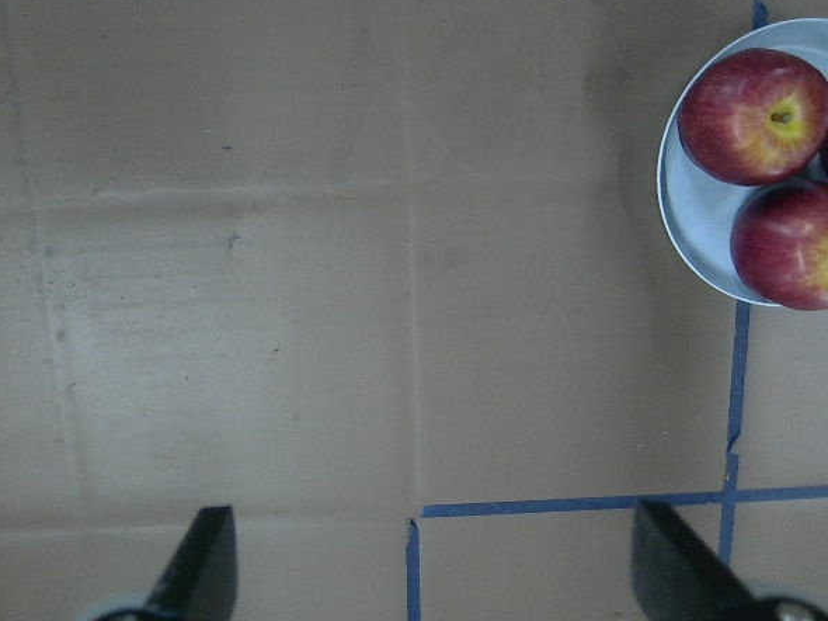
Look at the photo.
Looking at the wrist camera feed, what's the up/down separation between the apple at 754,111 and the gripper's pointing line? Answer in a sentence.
Measured in the wrist cam image, the apple at 754,111's vertical distance from the end effector's aim line is 13.3 centimetres up.
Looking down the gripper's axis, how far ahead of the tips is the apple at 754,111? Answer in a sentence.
The approach depth from the fingertips to the apple at 754,111 is about 21.9 centimetres.
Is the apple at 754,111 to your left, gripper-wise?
No
